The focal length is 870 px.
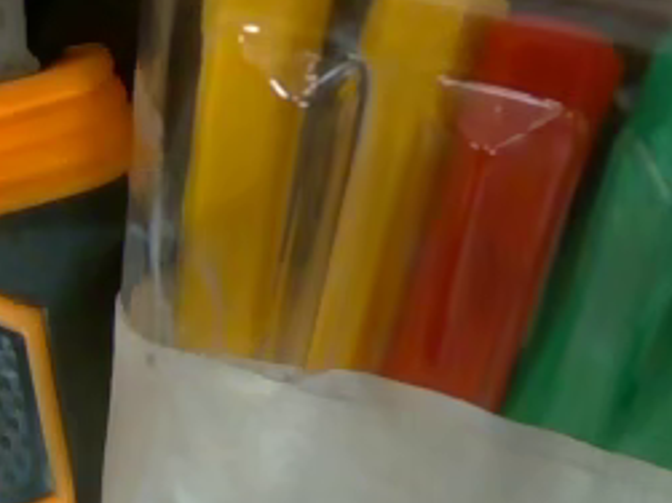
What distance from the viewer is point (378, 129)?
0.06 meters

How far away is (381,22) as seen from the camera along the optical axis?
6.2 cm

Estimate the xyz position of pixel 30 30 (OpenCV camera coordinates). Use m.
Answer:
(-0.029, -0.021, 0.084)

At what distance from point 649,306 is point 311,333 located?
0.03m

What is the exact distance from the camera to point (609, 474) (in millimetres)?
62

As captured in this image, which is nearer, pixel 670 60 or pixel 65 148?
pixel 670 60

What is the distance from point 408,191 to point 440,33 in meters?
0.01

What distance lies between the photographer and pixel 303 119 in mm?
65

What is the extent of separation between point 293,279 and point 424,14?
0.02m

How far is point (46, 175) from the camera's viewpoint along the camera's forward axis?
83mm

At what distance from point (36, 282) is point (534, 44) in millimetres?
53

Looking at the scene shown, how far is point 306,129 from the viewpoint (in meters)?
0.07

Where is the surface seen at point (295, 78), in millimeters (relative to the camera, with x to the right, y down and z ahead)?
(-3, -13, 64)

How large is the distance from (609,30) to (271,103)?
0.081 feet

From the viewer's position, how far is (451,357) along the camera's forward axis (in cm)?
6.5

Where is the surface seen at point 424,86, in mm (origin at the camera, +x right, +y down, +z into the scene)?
(6, -12, 62)

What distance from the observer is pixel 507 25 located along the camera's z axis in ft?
0.20

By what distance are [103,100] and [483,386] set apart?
0.04 metres

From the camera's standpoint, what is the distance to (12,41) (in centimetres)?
8.2

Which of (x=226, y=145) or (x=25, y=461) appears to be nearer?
(x=226, y=145)

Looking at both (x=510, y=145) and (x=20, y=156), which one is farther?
(x=20, y=156)
